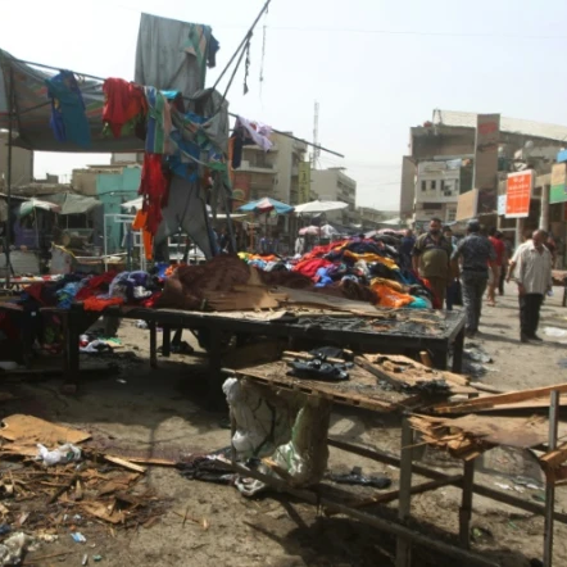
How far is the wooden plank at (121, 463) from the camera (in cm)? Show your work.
Edges: (103, 455), (145, 471)
True size: about 35.8 cm
Size in pixels = sqrt((145 - 103)^2 + (471 - 455)^2) = 45 px
Focal length: about 570 px
Distance from the camera = focal length * true size / size in pixels = 570 * 35.8 / 45 = 453.5 cm
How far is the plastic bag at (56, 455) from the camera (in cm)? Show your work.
Edges: (36, 455), (82, 454)
True size: about 36.7 cm
Size in pixels = sqrt((82 - 36)^2 + (455 - 454)^2) = 46 px
Distance from the camera = focal length * true size / size in pixels = 570 * 36.7 / 46 = 454.8 cm
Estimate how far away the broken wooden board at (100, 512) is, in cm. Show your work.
Edges: (81, 504), (124, 518)
True size: about 30.5 cm
Size in pixels = sqrt((124 - 81)^2 + (518 - 504)^2) = 45 px
Distance from the camera = focal length * true size / size in pixels = 570 * 30.5 / 45 = 386.3 cm
